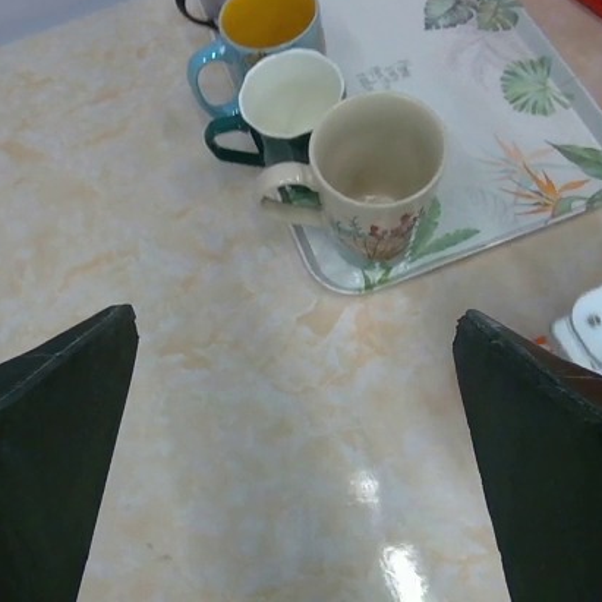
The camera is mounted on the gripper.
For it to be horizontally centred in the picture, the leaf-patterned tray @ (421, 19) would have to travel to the left.
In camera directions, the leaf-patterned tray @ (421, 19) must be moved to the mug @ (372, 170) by 7.3 cm to the left, 18.1 cm down and 14.1 cm back.
